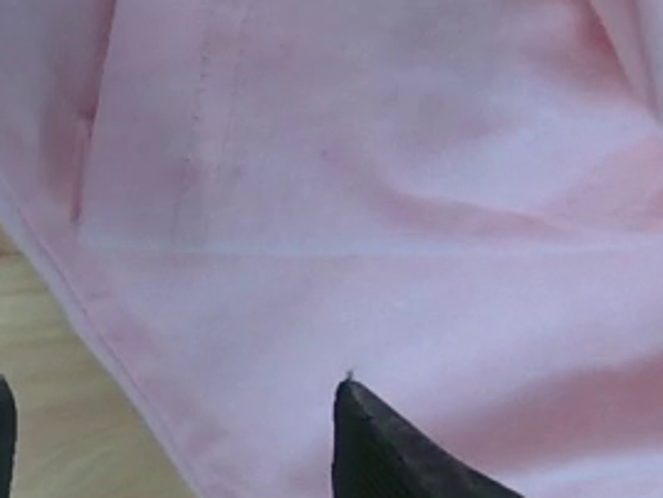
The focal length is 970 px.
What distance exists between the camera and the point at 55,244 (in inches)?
7.62

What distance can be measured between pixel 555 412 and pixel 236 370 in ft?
0.291

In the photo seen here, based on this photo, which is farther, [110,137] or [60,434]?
[60,434]

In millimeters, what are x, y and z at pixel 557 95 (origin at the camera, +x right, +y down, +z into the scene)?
(45, -31, 207)

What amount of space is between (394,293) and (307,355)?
0.081 ft

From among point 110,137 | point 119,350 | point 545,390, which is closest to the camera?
point 110,137

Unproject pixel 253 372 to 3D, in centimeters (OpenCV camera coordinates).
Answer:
(-1.9, 2.9, 22.7)

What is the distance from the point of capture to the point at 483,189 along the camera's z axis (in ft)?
0.706

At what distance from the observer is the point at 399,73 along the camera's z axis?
0.194 meters

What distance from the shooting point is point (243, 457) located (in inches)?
9.52

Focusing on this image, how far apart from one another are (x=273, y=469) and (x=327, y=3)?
121mm

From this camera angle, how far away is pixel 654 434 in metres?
0.277

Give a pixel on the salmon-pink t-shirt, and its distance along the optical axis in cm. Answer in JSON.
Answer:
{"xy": [409, 174], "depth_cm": 20.8}

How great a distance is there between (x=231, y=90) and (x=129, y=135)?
21mm

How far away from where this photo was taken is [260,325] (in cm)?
22.0

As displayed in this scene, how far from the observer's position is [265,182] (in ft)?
0.654

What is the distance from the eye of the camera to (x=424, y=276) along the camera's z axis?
0.224 m
